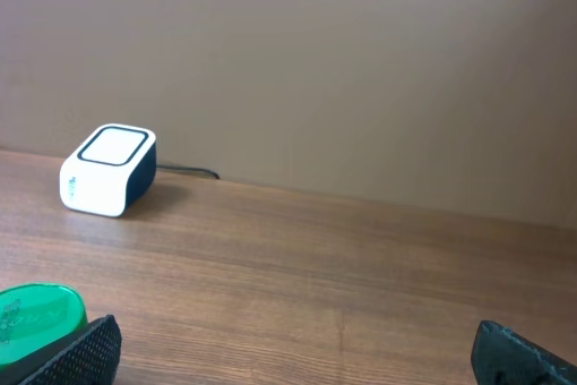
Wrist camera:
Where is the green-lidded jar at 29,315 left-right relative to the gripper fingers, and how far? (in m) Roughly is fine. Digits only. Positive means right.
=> -0.16
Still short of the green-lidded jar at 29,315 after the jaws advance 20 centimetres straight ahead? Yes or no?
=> No
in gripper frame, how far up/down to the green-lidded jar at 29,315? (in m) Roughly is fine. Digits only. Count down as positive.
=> 0.08
